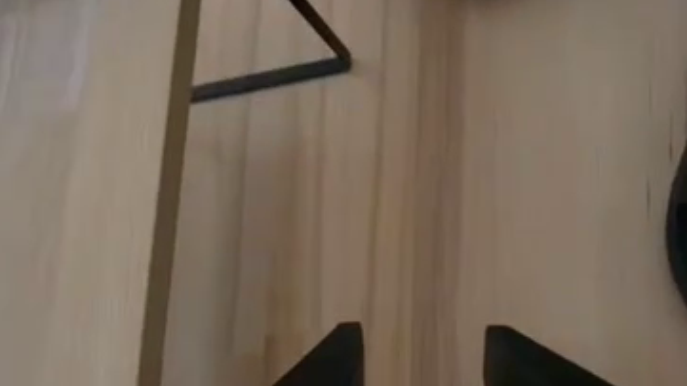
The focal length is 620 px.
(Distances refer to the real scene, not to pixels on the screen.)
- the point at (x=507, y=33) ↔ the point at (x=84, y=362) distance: 26.9 centimeters
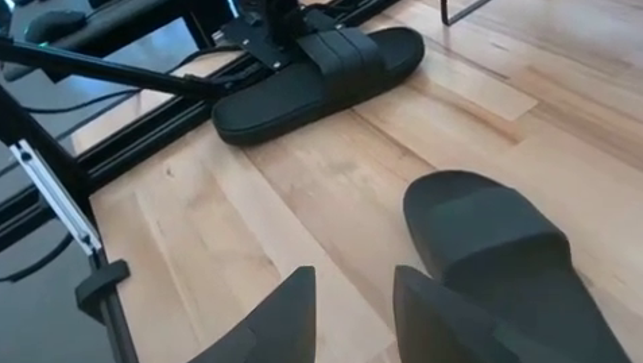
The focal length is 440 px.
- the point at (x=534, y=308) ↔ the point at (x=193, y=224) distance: 35.1 centimeters
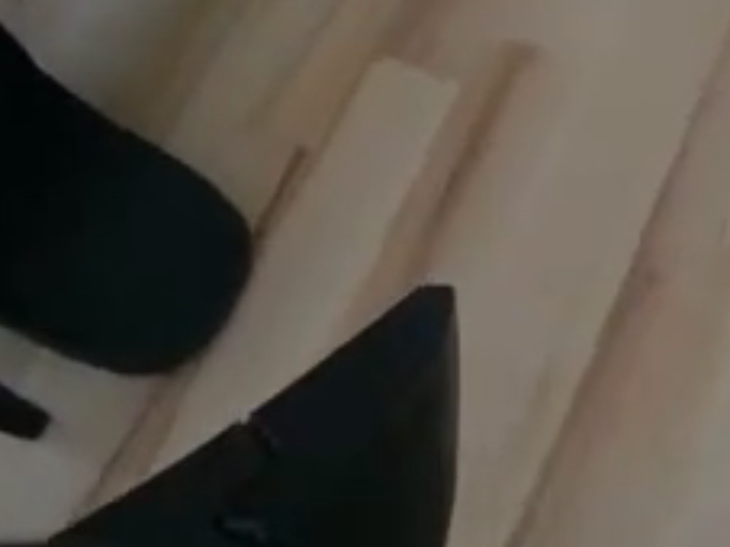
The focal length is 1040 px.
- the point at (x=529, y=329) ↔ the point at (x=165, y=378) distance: 14.3 centimeters
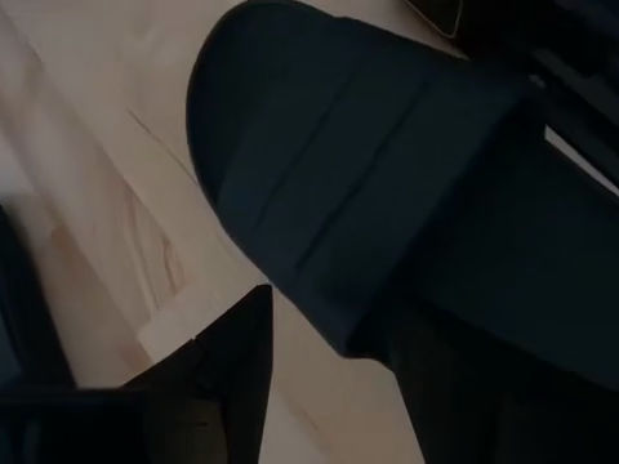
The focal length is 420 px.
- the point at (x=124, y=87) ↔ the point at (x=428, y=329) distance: 21.3 centimeters
